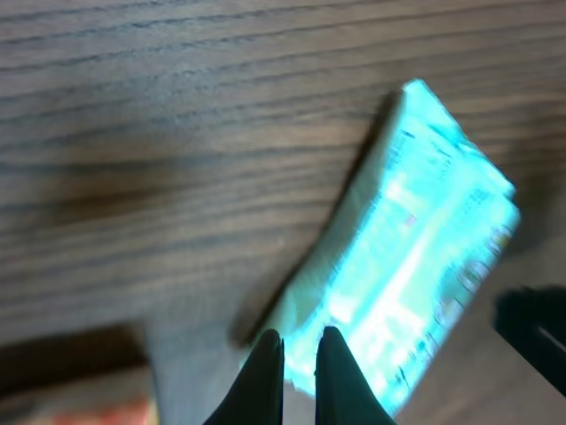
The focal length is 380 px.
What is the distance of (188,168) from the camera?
0.137 metres

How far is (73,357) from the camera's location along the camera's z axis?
0.133 m

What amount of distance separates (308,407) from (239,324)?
55mm

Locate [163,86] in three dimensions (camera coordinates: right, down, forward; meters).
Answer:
(-0.040, -0.042, 0.129)

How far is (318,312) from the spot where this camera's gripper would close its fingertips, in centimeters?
4.8

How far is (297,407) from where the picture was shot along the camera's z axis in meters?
0.169

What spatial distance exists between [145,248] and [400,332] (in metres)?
0.105

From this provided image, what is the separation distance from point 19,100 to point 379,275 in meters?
0.133

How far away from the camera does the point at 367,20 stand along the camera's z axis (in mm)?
153

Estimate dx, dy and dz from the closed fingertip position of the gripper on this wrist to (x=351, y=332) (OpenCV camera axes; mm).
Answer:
(25, 13, 53)

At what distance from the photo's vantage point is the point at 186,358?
147 millimetres

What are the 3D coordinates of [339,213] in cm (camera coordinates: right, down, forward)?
(2.3, 0.0, 15.9)

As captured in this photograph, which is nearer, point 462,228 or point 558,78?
point 462,228

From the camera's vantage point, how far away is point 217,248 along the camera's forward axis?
0.145 meters

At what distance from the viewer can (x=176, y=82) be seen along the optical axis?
0.131 m

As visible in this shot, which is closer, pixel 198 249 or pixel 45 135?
pixel 45 135

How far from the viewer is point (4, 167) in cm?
11.7

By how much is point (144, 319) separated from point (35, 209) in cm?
5.1

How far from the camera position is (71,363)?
0.133m

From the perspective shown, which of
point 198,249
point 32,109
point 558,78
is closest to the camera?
point 32,109

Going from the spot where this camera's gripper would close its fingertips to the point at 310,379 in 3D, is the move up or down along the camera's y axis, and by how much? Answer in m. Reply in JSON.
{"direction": "down", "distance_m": 0.031}

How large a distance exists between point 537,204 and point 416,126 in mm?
115

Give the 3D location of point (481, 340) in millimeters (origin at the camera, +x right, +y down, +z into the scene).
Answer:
(110, 71, 207)

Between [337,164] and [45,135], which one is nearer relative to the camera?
[45,135]

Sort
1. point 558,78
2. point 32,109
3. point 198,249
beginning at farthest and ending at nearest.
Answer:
point 558,78 > point 198,249 > point 32,109

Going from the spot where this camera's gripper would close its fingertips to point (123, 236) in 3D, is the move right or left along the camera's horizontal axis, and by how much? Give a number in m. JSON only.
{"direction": "left", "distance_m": 0.057}

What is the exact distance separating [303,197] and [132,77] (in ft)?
0.245
